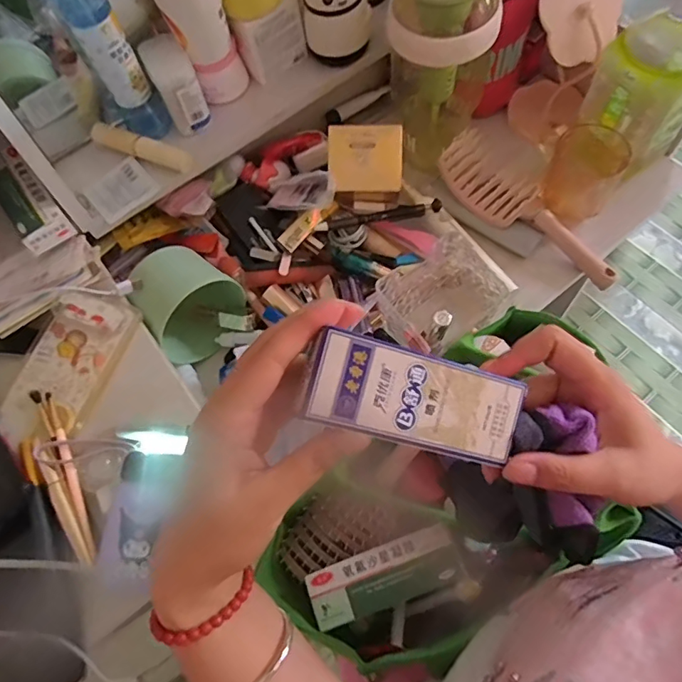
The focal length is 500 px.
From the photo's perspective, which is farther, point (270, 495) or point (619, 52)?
point (619, 52)

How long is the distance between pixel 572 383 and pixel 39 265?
48.6 centimetres

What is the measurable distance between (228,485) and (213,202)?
413 millimetres

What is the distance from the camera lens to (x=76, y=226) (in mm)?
515

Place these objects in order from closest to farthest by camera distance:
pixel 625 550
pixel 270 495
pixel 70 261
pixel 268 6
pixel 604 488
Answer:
1. pixel 270 495
2. pixel 604 488
3. pixel 625 550
4. pixel 70 261
5. pixel 268 6

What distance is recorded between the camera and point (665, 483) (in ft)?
0.90

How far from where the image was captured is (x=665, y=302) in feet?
3.91

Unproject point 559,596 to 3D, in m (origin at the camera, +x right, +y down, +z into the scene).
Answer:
(0.132, 0.154, 0.300)

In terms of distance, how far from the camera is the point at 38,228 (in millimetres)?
477

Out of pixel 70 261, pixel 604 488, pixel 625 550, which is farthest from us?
pixel 70 261

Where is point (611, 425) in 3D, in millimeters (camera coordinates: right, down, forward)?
(146, 46, 268)

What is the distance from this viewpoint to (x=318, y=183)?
553 mm

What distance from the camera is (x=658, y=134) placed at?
541mm

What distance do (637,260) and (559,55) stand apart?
86.0cm

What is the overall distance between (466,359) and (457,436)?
0.20 metres

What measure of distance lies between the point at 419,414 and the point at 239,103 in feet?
1.61

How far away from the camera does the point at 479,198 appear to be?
1.913 feet

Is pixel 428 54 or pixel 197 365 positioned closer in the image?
pixel 428 54

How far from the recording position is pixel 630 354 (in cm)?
115.7

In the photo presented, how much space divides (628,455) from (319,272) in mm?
372

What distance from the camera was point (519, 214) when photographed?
56.3 centimetres

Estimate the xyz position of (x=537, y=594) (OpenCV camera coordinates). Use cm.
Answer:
(12.8, 16.5, 32.2)
